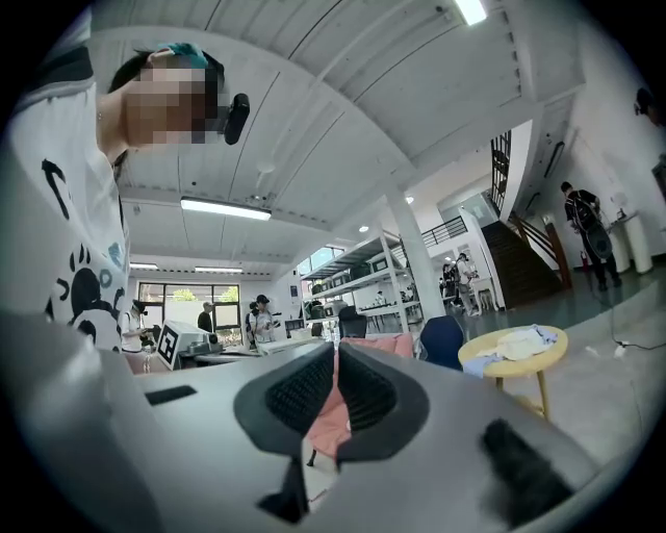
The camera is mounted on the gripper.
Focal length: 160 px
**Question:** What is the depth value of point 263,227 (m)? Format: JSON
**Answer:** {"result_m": 2.87}

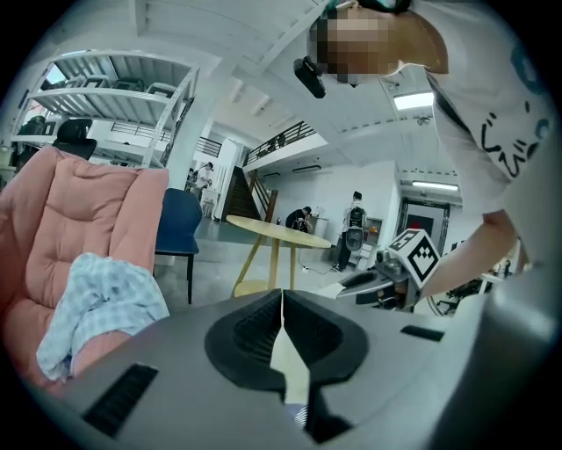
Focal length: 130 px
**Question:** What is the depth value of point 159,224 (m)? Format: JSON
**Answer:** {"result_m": 0.87}

